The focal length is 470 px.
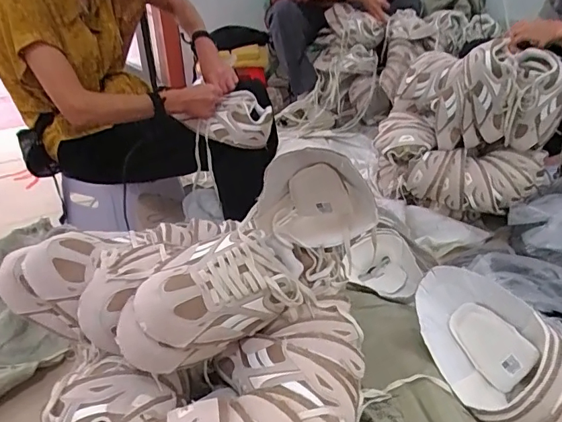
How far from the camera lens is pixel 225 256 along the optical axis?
0.603m

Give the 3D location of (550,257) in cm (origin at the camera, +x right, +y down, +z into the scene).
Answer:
(59.3, 10.3, 102.6)

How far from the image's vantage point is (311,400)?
544 mm

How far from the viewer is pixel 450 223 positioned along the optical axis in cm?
126.3

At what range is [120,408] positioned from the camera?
0.554 m

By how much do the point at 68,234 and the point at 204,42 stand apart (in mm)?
1066

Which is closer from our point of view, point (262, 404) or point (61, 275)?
point (262, 404)

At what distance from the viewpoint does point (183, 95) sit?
3.145ft

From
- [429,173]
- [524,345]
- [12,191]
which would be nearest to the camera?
[524,345]

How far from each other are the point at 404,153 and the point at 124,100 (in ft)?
2.333

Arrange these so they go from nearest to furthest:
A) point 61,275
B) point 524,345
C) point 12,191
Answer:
point 61,275 → point 524,345 → point 12,191

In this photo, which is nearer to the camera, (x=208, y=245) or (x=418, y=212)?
(x=208, y=245)

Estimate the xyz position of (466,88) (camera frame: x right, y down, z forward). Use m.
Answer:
(0.455, -0.302, 1.145)

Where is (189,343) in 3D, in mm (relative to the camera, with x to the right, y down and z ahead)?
(-110, 160, 561)

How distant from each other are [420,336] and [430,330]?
3.0cm

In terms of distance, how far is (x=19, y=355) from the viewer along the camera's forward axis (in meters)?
0.927

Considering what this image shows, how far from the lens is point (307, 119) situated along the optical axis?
1.825 m

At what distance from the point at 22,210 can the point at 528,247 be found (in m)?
1.320

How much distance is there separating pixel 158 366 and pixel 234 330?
0.105 metres

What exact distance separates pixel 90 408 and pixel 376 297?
553 mm

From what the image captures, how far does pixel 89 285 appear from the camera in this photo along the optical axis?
0.588m

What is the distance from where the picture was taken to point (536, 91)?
1.099 meters

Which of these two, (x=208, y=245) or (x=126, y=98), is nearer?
(x=208, y=245)
